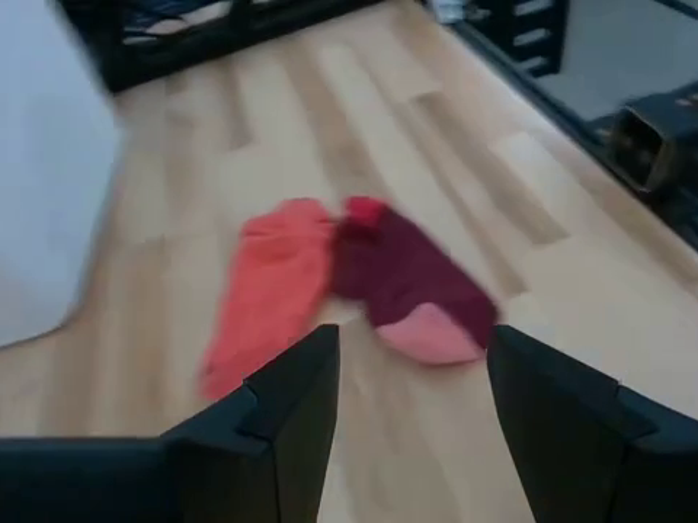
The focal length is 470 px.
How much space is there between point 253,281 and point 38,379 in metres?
0.157

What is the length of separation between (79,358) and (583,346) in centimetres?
31.7

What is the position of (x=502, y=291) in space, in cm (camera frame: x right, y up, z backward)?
(9.2, -1.8, -27.7)

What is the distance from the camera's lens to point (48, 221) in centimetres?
34.7

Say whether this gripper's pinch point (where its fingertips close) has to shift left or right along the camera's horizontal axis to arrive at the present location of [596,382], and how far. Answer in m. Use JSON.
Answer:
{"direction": "right", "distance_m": 0.024}

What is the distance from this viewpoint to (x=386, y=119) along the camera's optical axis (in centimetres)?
42.2

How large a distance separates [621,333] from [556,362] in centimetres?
19.5

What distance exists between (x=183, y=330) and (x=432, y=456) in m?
0.182

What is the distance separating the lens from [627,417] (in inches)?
2.42

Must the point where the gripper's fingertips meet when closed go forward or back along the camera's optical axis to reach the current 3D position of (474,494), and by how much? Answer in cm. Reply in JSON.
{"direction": "forward", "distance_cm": 10.3}

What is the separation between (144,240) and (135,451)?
0.385m

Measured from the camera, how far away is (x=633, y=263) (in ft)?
0.879

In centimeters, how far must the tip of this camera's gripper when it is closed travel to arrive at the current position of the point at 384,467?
14.6

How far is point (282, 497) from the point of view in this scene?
62 mm

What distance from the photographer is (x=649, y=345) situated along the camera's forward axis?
9.24 inches

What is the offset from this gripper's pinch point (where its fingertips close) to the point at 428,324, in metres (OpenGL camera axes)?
(0.028, -0.015, -0.147)

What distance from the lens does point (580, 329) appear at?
9.84 inches

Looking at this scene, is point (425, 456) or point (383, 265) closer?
point (425, 456)

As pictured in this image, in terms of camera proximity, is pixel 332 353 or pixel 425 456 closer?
pixel 332 353

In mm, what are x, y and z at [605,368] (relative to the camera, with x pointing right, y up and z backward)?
(132, -55, -233)

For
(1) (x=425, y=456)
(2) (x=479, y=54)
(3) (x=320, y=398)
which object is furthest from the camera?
(2) (x=479, y=54)

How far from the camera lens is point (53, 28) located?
0.408 meters

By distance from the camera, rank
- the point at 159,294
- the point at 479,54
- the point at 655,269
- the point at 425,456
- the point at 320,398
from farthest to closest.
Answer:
the point at 479,54 > the point at 159,294 > the point at 655,269 > the point at 425,456 > the point at 320,398

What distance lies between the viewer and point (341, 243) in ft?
1.025

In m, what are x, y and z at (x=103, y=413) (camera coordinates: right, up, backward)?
(-0.148, -0.092, -0.290)

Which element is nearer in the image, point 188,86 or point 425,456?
point 425,456

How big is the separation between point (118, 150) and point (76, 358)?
0.796ft
